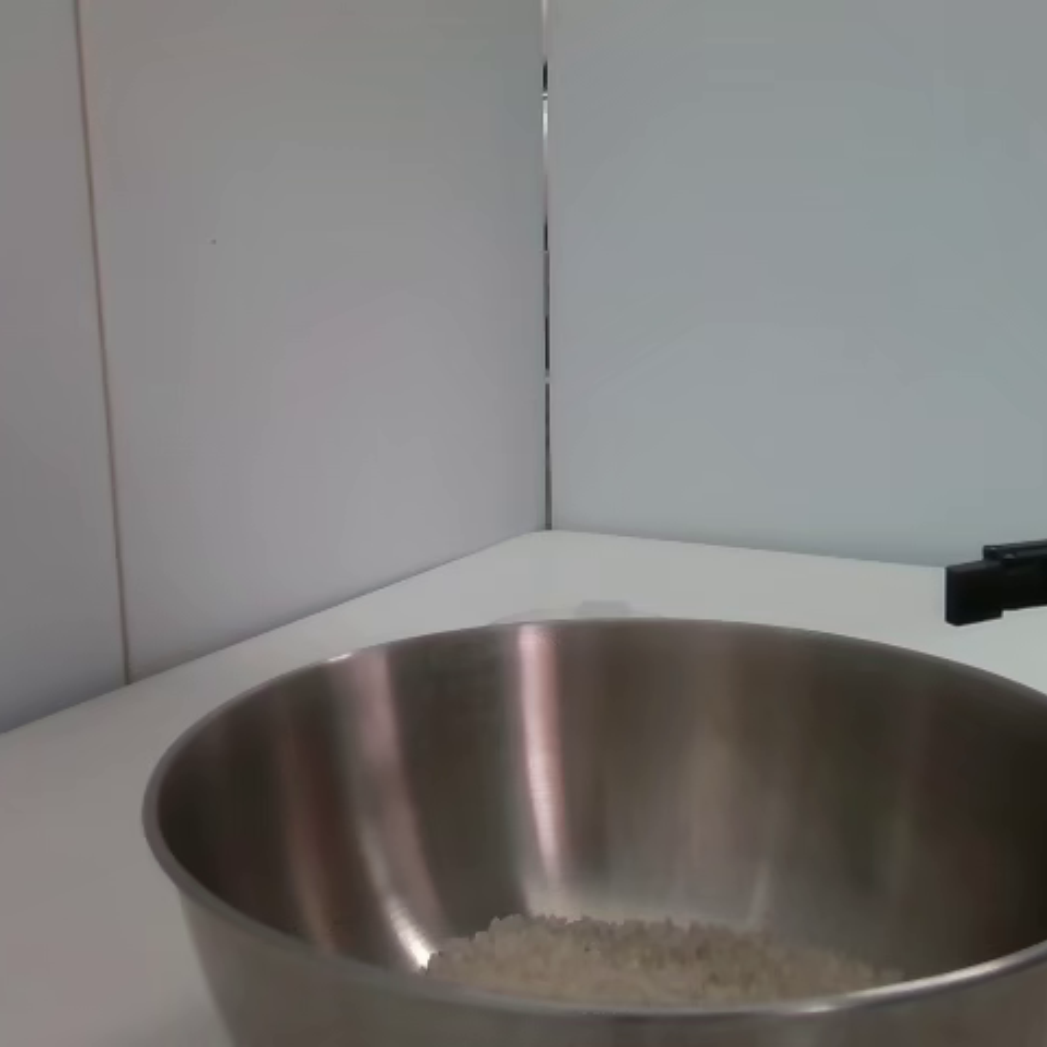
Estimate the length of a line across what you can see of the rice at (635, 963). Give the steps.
True span ~ 12.9 cm
Edges: (435, 956), (900, 974)
Apparent span = sqrt((900 - 435)**2 + (974 - 956)**2) = 465 px
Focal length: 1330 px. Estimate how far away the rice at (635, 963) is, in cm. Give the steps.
Depth = focal length * true span / apparent span = 1330 * 12.9 / 465 = 36.9 cm
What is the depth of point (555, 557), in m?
0.89
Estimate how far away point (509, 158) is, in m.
0.88
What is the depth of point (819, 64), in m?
0.82
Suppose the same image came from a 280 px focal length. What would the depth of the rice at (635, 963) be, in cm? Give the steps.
Depth = focal length * true span / apparent span = 280 * 12.9 / 465 = 7.8 cm
